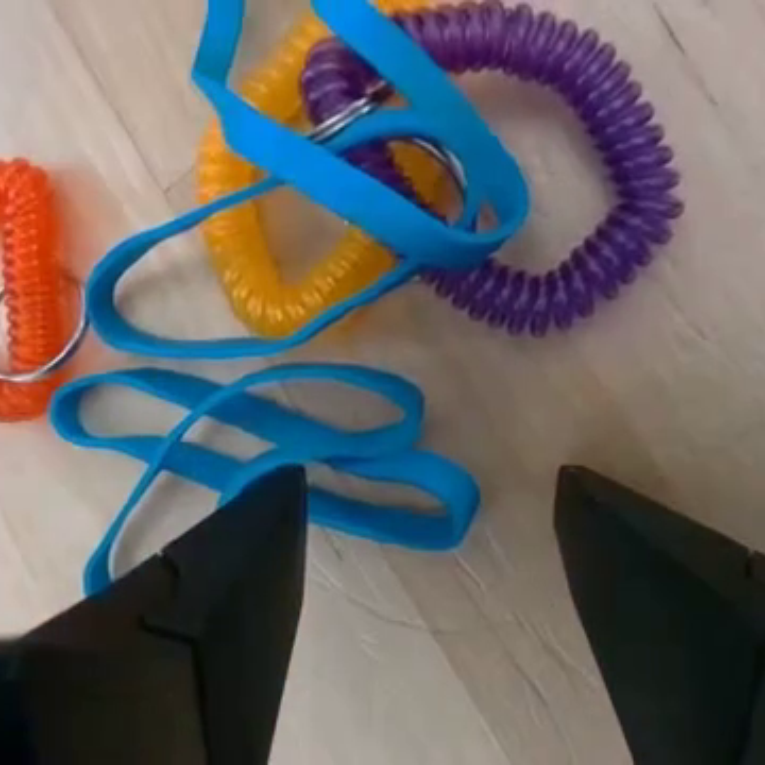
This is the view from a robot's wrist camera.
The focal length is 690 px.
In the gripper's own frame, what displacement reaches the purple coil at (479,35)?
Right 0.1 in / up 2.6 in / forward 0.2 in.

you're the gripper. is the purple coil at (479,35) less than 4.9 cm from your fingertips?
nope

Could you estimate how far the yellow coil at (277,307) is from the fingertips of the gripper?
About 1.6 in.

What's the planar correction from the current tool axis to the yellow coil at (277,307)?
Left 1.0 in / up 1.1 in.

